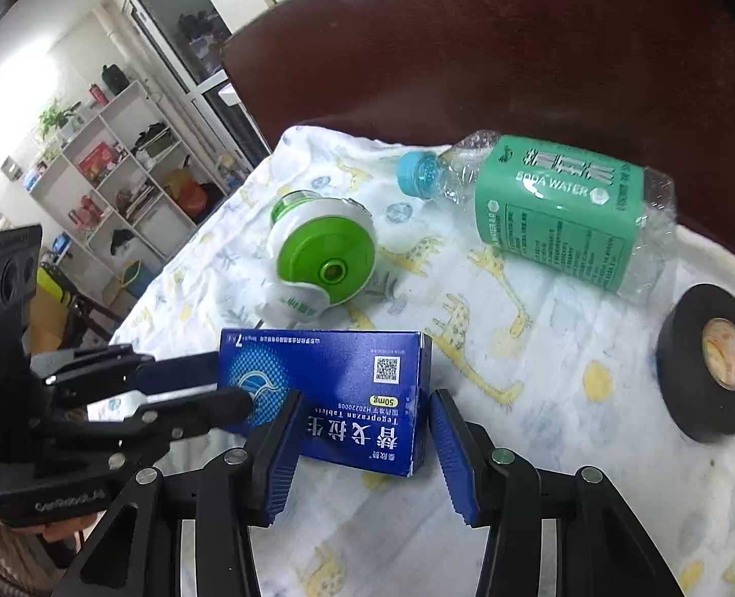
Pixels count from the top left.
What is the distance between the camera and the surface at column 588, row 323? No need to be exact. About 5 in
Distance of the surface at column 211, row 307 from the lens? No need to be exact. About 9 in
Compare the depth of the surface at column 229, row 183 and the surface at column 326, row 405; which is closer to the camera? The surface at column 326, row 405
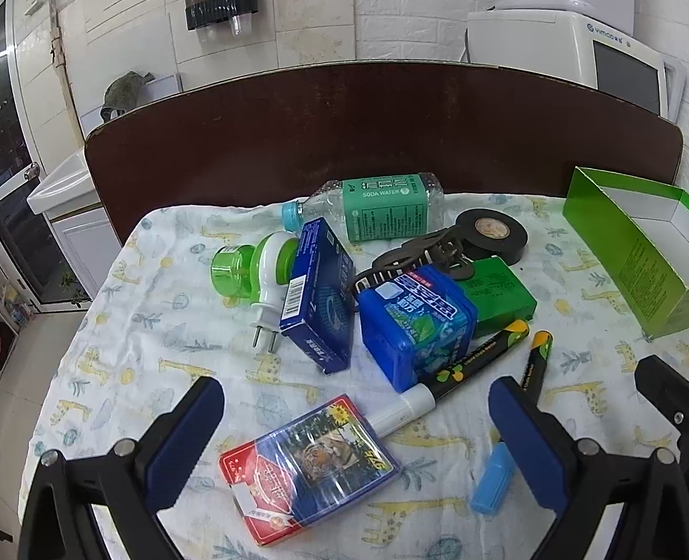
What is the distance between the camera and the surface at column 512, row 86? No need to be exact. About 10 in
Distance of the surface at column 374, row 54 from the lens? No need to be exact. About 26 in
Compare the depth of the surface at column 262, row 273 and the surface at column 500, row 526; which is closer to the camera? The surface at column 500, row 526
